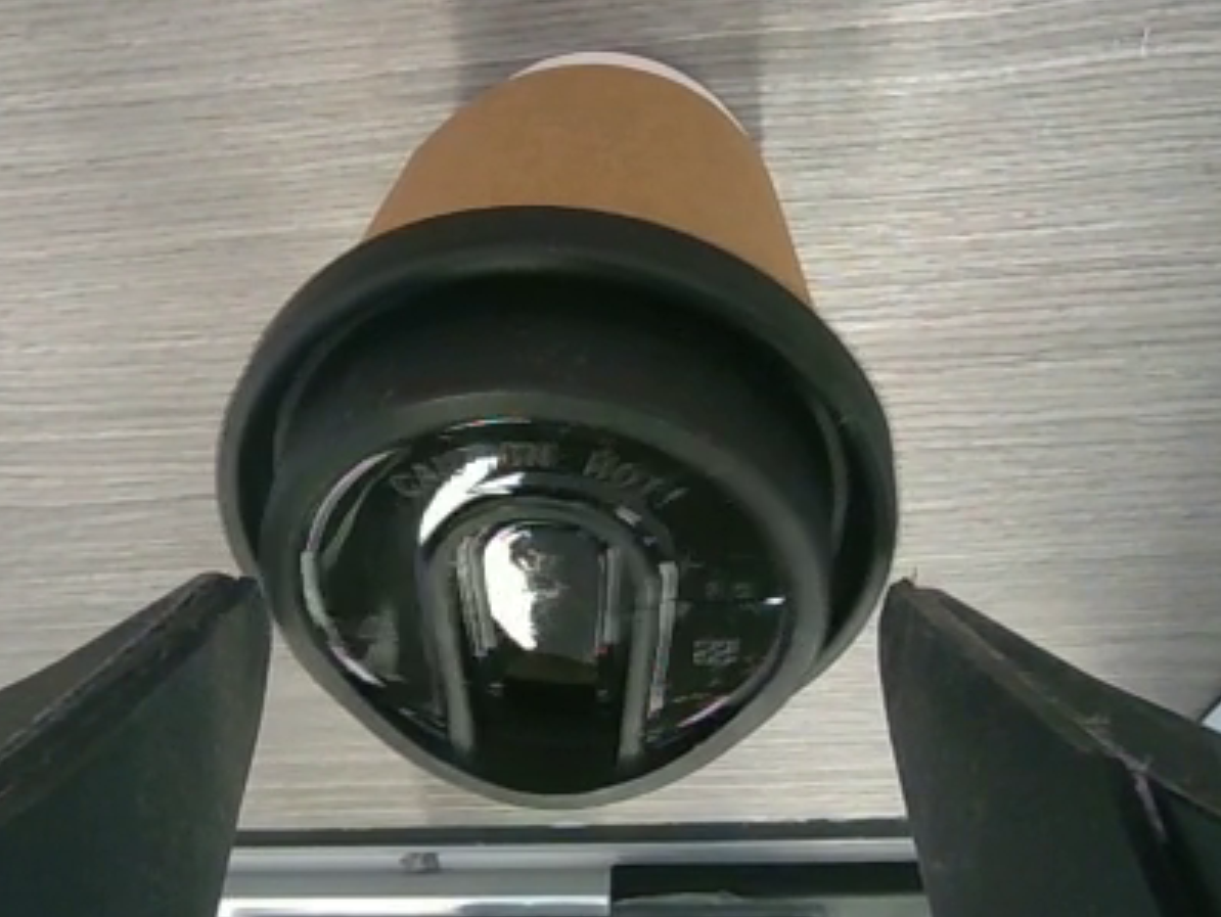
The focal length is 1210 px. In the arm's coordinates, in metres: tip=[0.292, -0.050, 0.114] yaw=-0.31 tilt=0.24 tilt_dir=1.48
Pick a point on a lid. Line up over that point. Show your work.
Lid: at (569, 513)
Spot straight below the gripper: (571, 604)
Gap right in the picture ≈ 0.000 m
Gap up in the picture ≈ 0.022 m
Picture right, in the arm's axes = (cos(yaw), sin(yaw)) = (cos(-0.31), sin(-0.31)) = (0.952, -0.305)
Picture up, in the arm's axes = (-sin(yaw), cos(yaw)) = (0.305, 0.952)
Move = gap right × picture right + gap up × picture up = 0.000 × (0.952, -0.305) + 0.022 × (0.305, 0.952) = (0.007, 0.021) m
Goal = tip + move = (0.292, -0.050) + (0.007, 0.021) = (0.299, -0.029) m
Distance to move = √(0.007² + 0.021²) = 0.022 m
Lined up already (within 0.02 m)? 0.022 ≥ 0.02, so no
